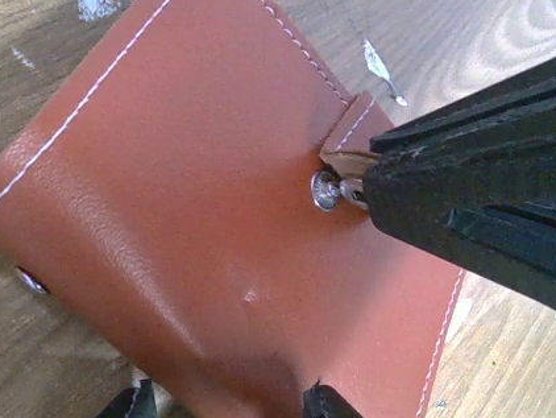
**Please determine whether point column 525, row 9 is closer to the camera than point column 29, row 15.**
no

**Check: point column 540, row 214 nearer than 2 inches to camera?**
no

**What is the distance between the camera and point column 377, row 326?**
4.6 inches

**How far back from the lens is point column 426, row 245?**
3.9 inches

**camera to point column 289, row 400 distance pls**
3.8 inches

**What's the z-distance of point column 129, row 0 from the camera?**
4.0 inches

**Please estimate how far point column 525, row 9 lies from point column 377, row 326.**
6.1 inches

